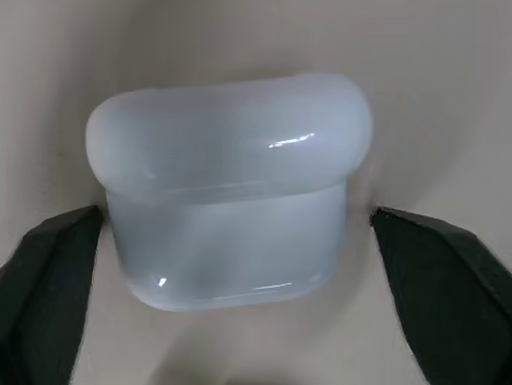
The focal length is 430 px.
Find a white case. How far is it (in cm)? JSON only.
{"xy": [224, 185], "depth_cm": 7.5}
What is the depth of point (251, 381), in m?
0.12
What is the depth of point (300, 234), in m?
0.09
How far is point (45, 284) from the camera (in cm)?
6.8
